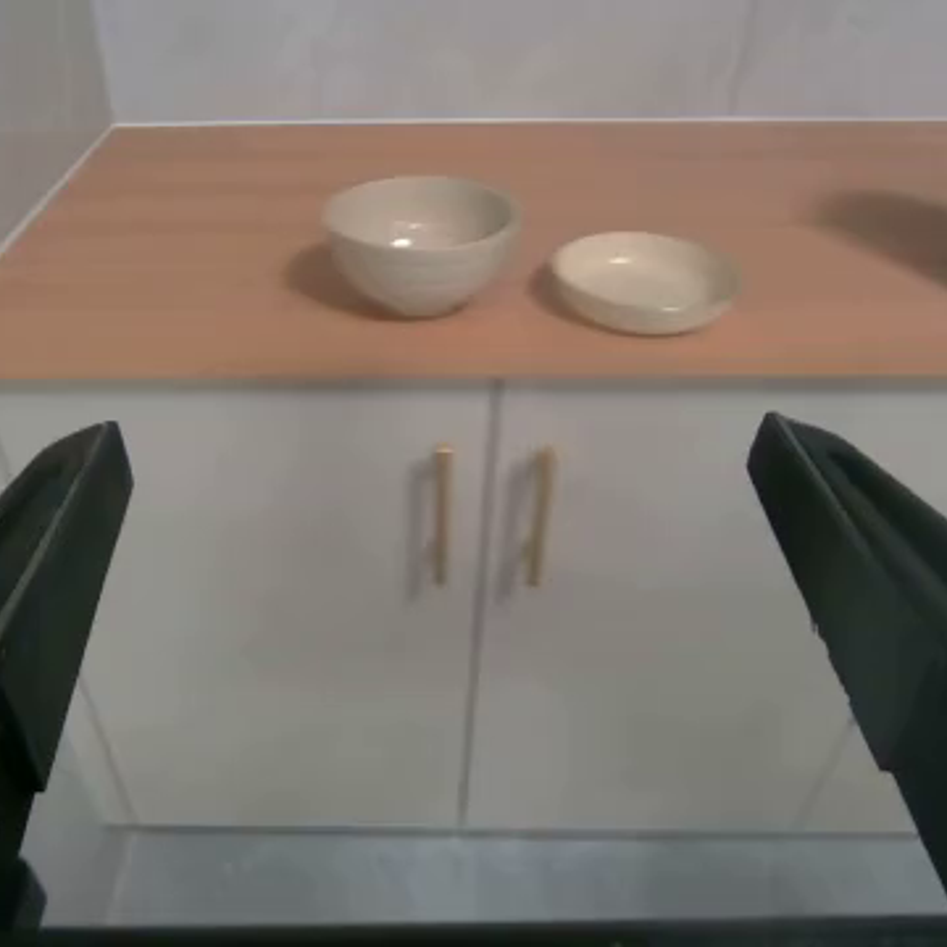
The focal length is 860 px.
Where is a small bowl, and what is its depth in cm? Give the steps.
Position in the image: (422, 261)
Opposite edges: (332, 247), (509, 247)
Apparent size = 509 - 332 = 177 px
Physical size ≈ 11.9 cm
Distance = focal length · physical size / apparent size = 860 · 11.9 / 177 = 57.8 cm
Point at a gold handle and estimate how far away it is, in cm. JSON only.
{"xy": [545, 456], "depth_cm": 63.3}
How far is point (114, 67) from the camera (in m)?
0.95
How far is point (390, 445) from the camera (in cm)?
62.7
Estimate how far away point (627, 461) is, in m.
0.64
